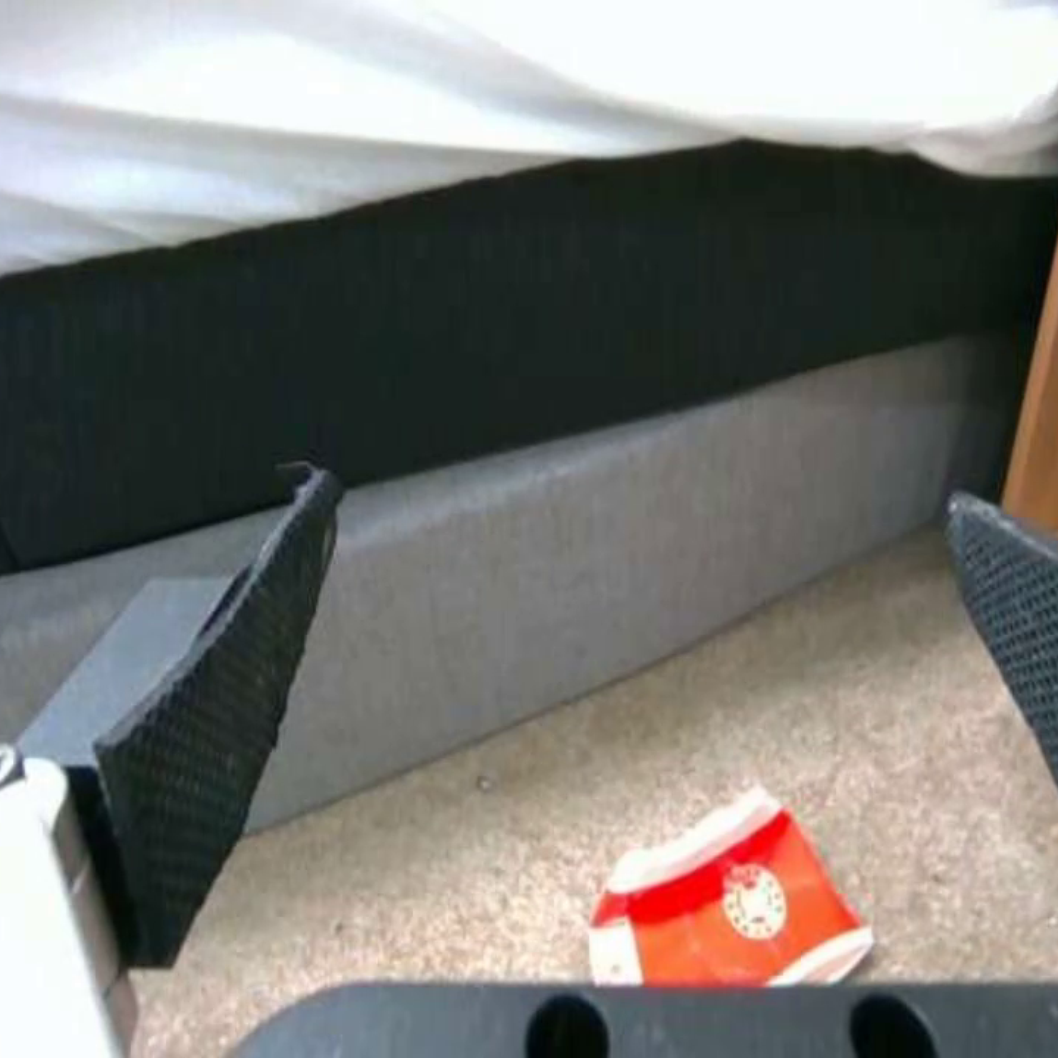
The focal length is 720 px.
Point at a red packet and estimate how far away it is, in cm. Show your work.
Position in the image: (733, 901)
Edge pixels: (605, 891), (831, 884)
Apparent size = sqrt((831 - 605)^2 + (891 - 884)^2) = 226 px
Real size: about 13.8 cm
Distance = focal length * real size / apparent size = 720 * 13.8 / 226 = 44.0 cm
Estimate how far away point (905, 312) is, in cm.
52.2
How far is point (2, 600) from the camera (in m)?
0.395
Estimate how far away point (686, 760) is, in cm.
52.5
